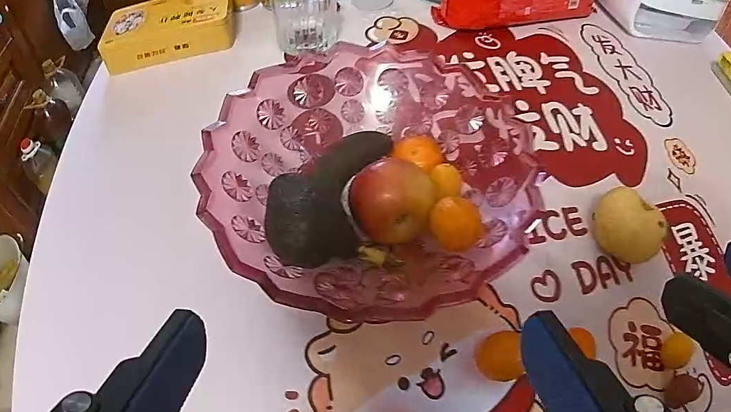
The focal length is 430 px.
Query: Suppose a drawer is sized exactly for the apple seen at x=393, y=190. Could the pink bowl seen at x=300, y=105 go in it?
Result: no
Query: In a smallest-to-largest lineup, would putting the apple after the pink bowl seen at x=300, y=105 be a mistake?
Result: yes
Query: Should a planner that only sees the right half of the picture be able to grasp the yellow box seen at x=187, y=24?
Result: no
